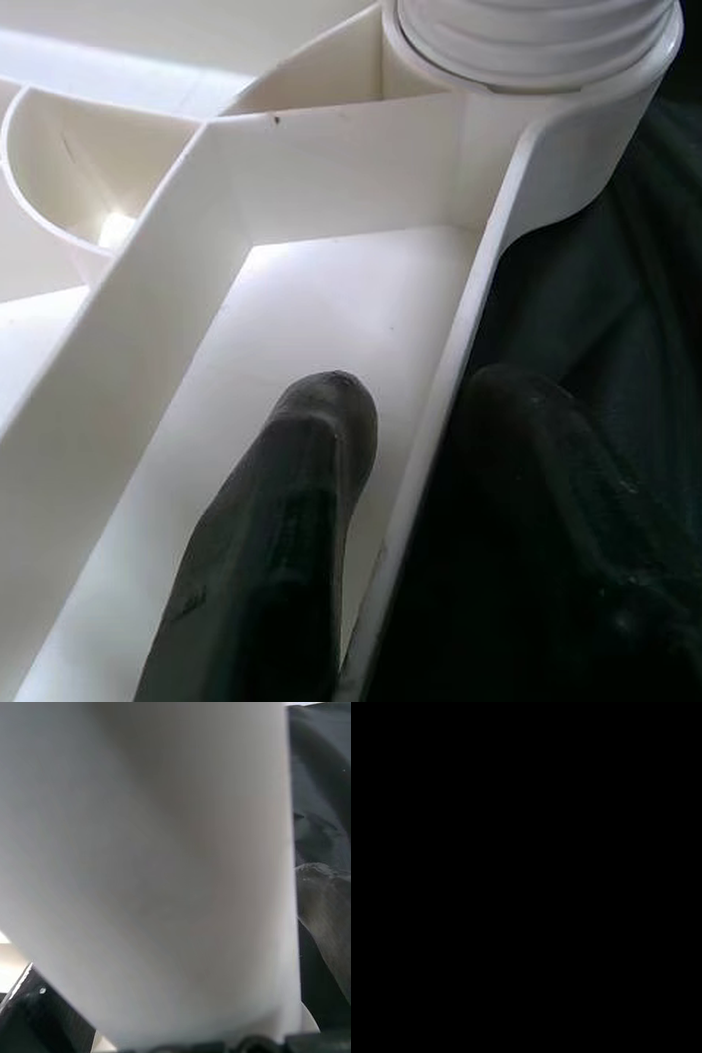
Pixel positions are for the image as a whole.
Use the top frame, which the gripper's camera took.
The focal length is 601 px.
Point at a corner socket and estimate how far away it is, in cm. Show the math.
Location: (534, 44)
Endpoints: (410, 46), (651, 46)
Size in the image = 651 - 410 = 241 px
Actual size ≈ 3.9 cm
Depth = focal length × actual size / size in the image = 601 × 3.9 / 241 = 9.7 cm
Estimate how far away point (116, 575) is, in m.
0.107
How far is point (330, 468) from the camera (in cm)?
6.7
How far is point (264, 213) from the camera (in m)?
0.135
